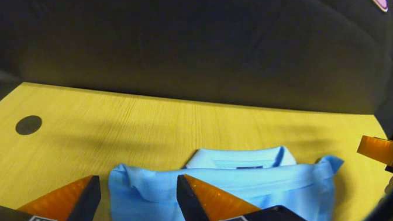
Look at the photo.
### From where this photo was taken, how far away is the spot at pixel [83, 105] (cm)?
28.0 centimetres.

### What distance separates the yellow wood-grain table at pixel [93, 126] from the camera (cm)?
25.3 centimetres.

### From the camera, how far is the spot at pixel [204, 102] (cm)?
35.1 centimetres.

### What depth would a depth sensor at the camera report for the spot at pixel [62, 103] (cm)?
27.0 centimetres.

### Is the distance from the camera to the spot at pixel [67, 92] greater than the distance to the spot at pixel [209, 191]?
Yes.

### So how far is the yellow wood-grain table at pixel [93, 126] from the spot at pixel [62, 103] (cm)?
9.1 centimetres.

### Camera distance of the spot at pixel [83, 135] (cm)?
23.5 centimetres.

